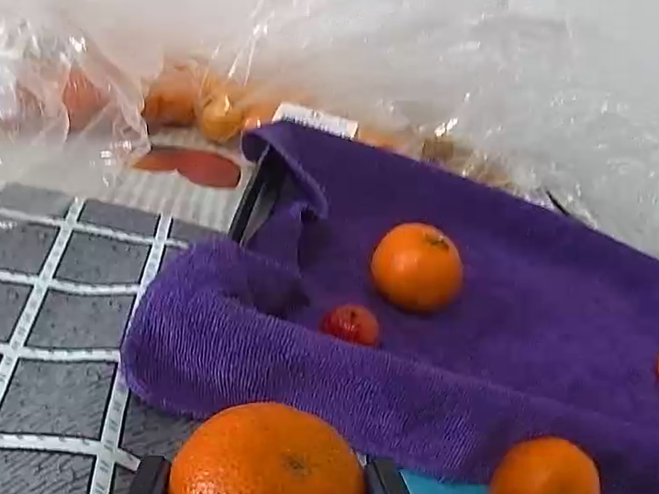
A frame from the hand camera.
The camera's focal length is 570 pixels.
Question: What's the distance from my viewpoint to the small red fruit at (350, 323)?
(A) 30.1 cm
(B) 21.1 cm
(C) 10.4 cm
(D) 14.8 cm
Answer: (B)

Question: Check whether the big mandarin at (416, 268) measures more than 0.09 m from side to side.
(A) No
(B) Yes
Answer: (A)

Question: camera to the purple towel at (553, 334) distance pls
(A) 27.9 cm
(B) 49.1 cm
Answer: (A)

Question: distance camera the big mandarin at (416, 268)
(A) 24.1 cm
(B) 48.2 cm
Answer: (A)

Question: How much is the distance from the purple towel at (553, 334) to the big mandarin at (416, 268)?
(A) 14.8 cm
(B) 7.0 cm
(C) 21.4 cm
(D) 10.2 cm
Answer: (D)

